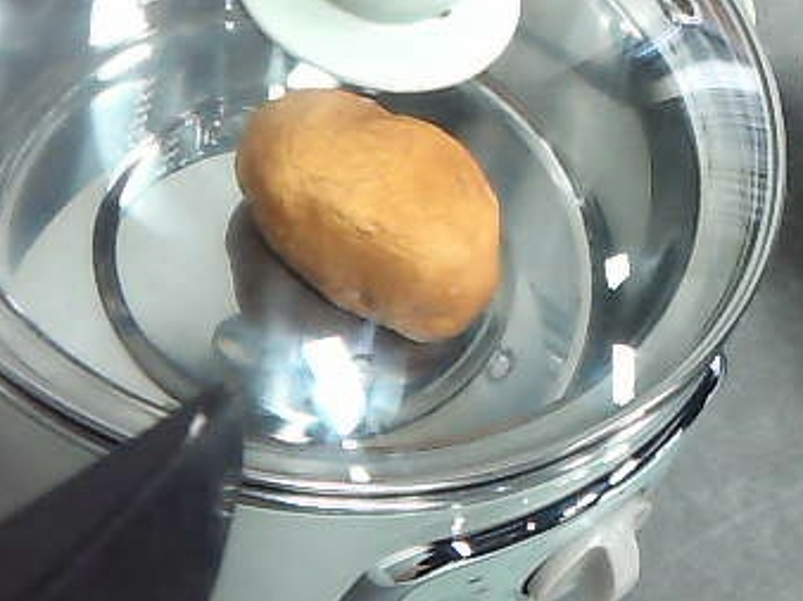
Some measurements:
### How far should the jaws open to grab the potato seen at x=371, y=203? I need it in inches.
2.4 inches

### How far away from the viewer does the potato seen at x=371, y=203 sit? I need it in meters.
0.312 meters

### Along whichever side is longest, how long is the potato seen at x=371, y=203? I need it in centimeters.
8.9 centimeters

